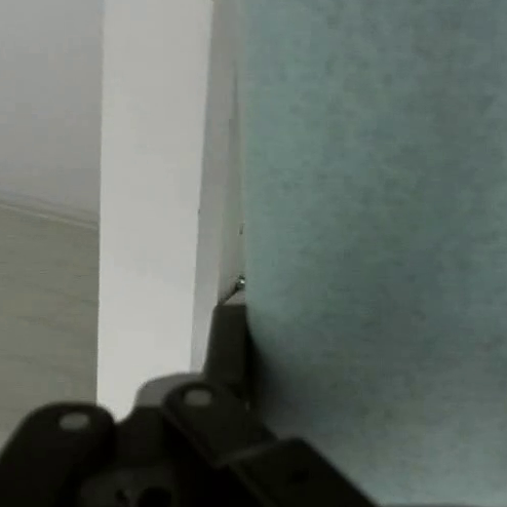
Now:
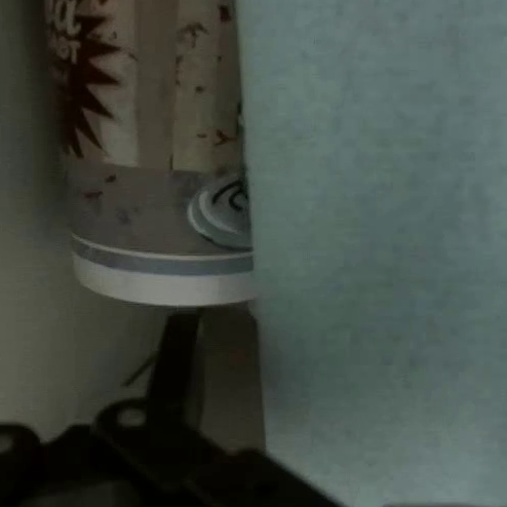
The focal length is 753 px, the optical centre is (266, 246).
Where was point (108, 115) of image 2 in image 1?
out of view
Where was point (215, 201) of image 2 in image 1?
hidden
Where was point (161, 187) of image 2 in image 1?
hidden
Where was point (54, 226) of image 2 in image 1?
hidden
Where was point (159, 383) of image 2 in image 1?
on the gripper
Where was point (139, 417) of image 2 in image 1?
on the gripper
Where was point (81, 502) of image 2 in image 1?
on the gripper
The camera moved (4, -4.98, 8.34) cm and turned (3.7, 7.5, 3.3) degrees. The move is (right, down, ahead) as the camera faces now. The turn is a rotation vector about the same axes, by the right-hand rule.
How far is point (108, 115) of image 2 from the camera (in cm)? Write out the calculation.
Same point in image 1: out of view, so can't triangulate
Estimated depth: about 20.6 cm
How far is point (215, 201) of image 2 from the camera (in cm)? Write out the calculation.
Same point in image 1: hidden, so can't triangulate
Estimated depth: about 21.3 cm
